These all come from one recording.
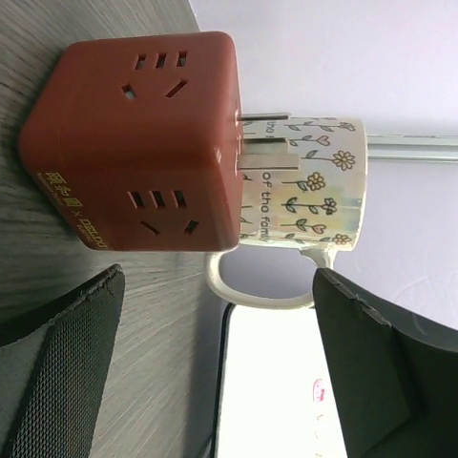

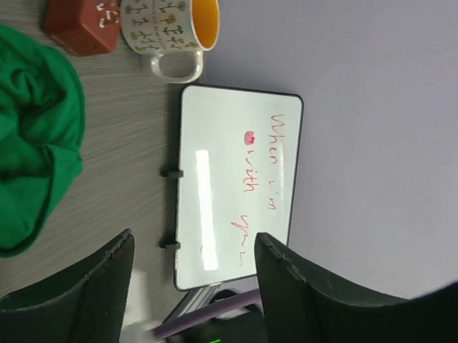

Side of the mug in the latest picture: left.
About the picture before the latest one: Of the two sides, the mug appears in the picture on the right.
